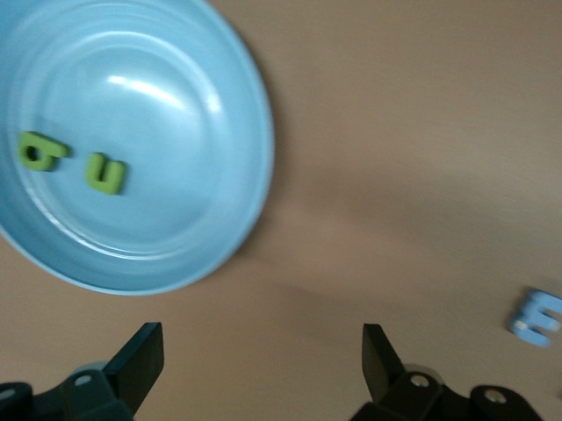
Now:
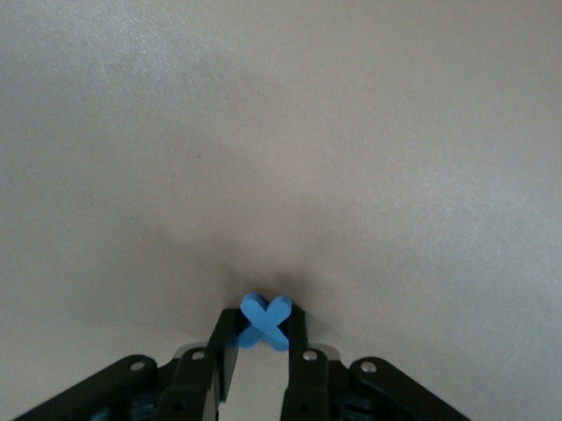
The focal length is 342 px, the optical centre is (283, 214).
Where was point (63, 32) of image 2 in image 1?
[481, 235]
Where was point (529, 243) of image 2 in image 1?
out of view
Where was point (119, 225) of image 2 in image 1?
[509, 336]
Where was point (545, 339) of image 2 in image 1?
out of view
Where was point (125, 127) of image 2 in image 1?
[517, 282]
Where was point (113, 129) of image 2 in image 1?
[509, 284]
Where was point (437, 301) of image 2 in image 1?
out of view
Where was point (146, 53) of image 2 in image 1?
[533, 240]
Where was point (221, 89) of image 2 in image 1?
out of view
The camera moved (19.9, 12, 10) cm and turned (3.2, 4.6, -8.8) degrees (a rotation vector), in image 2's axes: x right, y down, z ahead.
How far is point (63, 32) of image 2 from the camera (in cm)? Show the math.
Same point in image 1: (481, 235)
Lens distortion: small
Without the rotation = (481, 235) rotated by (-3.2, -4.6, 8.8) degrees = (441, 280)
Shift in x = 441 - 63 = 378 px
Pixels from centre = 441 - 283 = 158 px
Depth = (focal length · move right - pixels from centre · move ahead) / shift = (342 · 19.9 - 158 · 10) / 378 = (6805.8 - 1580) / 378 = 5225.8 / 378 = 13.8 cm
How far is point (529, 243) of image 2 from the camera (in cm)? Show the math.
Same point in image 1: out of view, so can't triangulate
Estimated depth ≈ 14.7 cm
